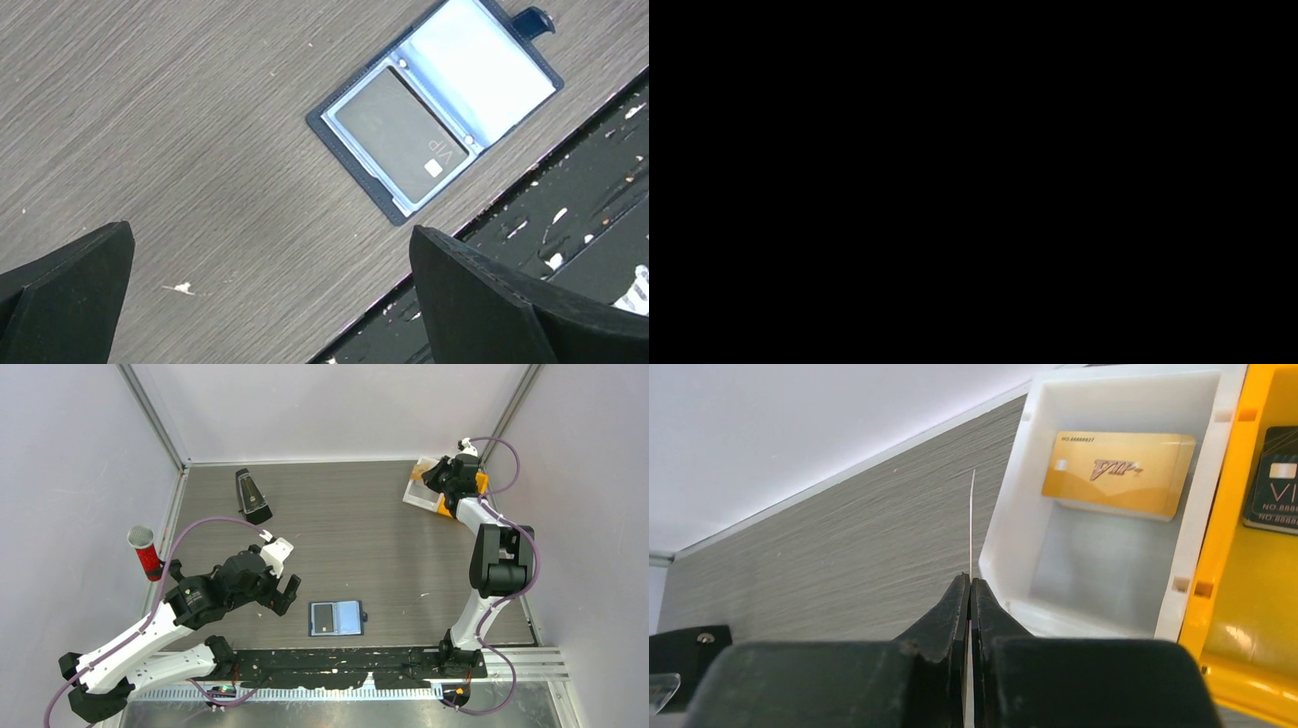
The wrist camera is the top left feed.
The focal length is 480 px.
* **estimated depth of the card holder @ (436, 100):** 0.336 m
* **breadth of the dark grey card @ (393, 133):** 0.051 m
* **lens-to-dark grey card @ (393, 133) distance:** 0.335 m
